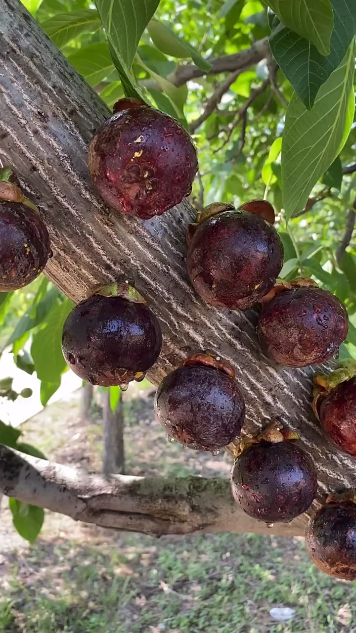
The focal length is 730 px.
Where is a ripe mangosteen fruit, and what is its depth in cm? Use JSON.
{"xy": [141, 159], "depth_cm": 39.4}
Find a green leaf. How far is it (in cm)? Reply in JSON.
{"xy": [317, 134], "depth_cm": 46.9}
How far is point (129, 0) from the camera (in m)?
0.400
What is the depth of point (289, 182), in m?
0.472
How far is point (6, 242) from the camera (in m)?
0.394
